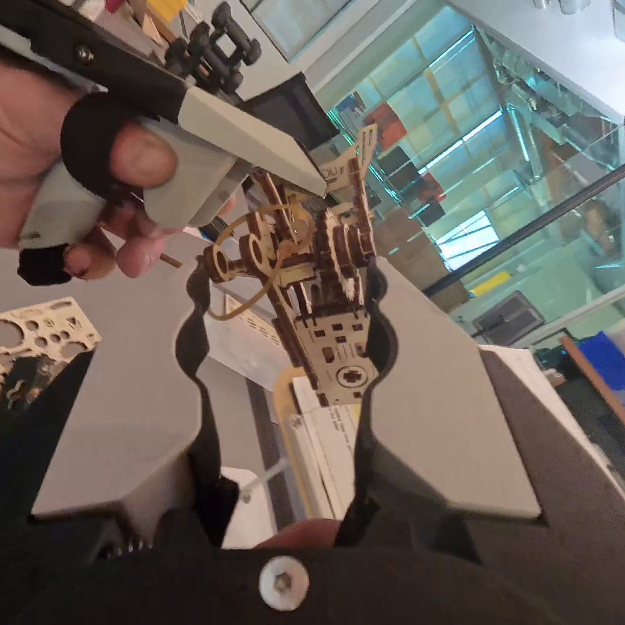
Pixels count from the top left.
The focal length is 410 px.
(1) i need the depth for the point at (605, 5)
Solution: approximately 319.4 centimetres
(2) Could you estimate how far the point at (521, 463) is from the camera?
Solution: approximately 7.1 centimetres
(3) What depth would a depth sensor at the camera report for the point at (253, 318)?
Solution: approximately 84.4 centimetres
(4) Between the point at (521, 463) and the point at (605, 5), what's the distance?
Solution: approximately 448.3 centimetres
(5) How far is it from the point at (343, 2) over to the point at (442, 504)?
Solution: approximately 577.0 centimetres
(6) the point at (198, 170) further than 8 centimetres from cam
Reply YES or NO.
Solution: YES
(7) Need depth of the point at (445, 329) from the camera.
Solution: approximately 10.1 centimetres
